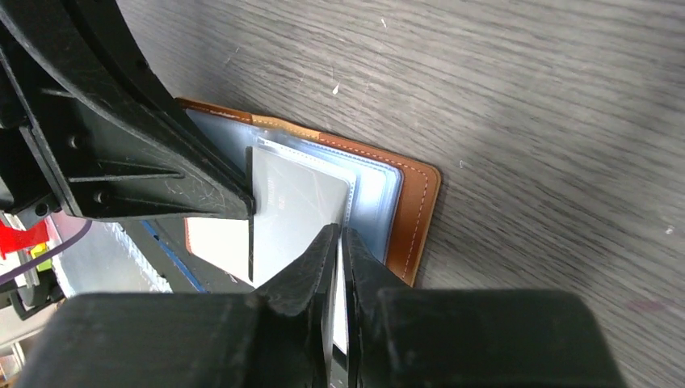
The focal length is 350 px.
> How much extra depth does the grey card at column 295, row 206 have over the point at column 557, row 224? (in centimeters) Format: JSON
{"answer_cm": 5.9}
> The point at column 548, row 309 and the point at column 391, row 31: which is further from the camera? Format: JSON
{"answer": "point at column 391, row 31"}
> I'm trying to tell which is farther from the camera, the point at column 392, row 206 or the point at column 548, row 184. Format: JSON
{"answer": "point at column 392, row 206"}
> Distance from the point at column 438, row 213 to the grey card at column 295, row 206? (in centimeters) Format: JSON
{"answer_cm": 6.7}
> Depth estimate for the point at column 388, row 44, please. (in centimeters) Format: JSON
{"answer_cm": 12.5}
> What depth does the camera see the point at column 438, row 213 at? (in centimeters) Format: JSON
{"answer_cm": 12.9}
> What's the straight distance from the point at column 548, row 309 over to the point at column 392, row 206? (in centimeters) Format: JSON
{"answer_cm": 10.3}
